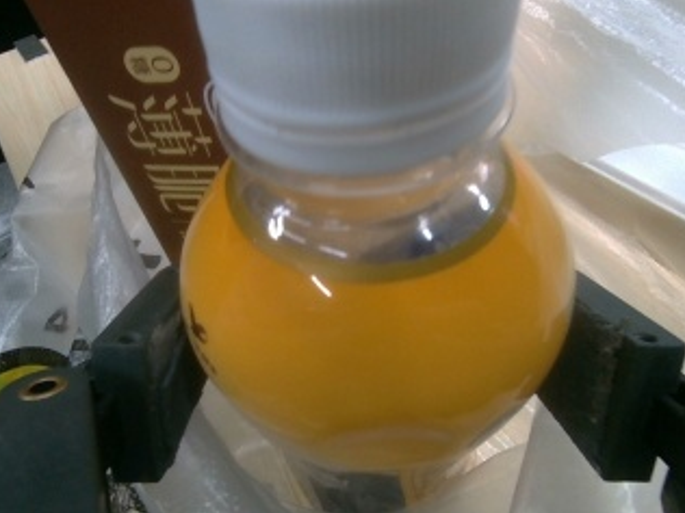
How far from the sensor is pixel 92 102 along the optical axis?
0.105 meters

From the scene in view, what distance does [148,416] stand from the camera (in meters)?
0.068

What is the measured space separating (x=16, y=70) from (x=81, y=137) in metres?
0.260

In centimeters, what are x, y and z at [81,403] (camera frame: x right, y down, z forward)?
(-3.4, 1.9, 5.9)

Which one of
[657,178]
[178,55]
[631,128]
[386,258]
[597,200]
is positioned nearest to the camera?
[386,258]

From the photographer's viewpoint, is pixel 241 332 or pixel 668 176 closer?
pixel 241 332

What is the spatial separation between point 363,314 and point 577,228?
0.192 m

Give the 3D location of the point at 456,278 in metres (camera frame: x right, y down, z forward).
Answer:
(0.015, 0.003, 0.061)

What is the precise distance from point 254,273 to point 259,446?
134mm

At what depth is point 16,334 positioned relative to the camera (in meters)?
0.148

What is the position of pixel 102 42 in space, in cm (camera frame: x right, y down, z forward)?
(-4.9, -4.4, 9.4)

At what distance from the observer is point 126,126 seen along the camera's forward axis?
0.359 ft

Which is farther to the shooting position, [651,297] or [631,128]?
[651,297]

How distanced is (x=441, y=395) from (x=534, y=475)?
0.134 m

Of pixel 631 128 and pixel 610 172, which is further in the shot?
pixel 610 172

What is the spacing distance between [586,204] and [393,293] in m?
0.197

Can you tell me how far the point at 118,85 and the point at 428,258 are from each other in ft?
0.268

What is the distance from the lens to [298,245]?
6.2 centimetres

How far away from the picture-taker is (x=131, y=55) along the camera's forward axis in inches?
3.75

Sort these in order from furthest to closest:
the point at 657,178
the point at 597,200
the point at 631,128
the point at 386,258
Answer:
the point at 597,200
the point at 657,178
the point at 631,128
the point at 386,258

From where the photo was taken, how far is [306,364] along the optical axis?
0.061 metres

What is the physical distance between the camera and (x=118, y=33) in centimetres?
9.2

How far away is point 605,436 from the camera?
0.074 m
